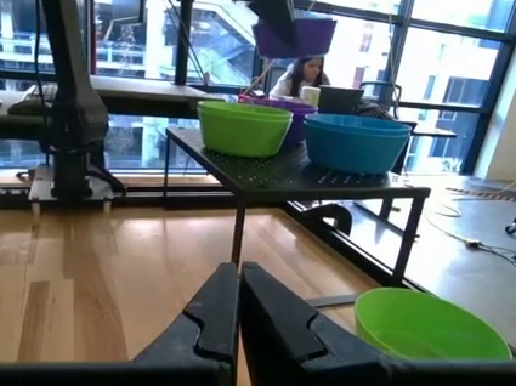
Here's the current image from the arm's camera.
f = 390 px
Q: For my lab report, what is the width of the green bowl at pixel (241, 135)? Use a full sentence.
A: The span of the green bowl at pixel (241, 135) from edge to edge is 48 millimeters.
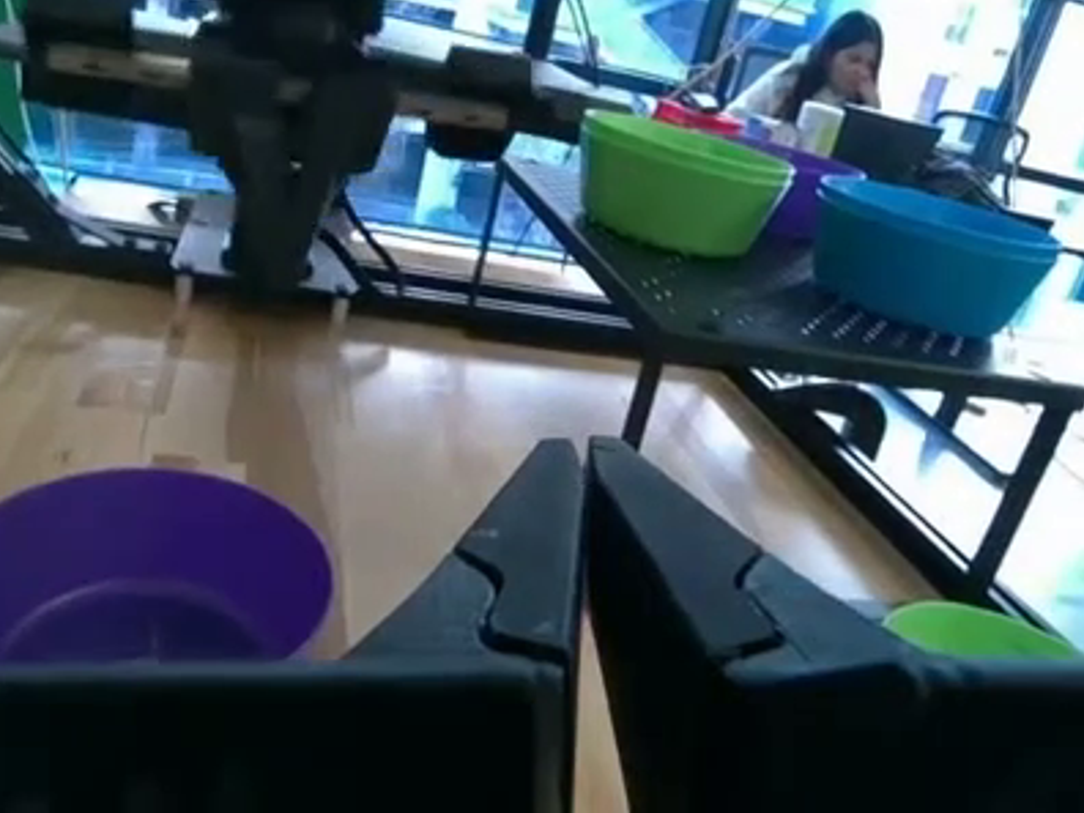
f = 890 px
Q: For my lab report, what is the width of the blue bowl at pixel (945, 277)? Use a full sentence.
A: The span of the blue bowl at pixel (945, 277) from edge to edge is 52 millimeters.
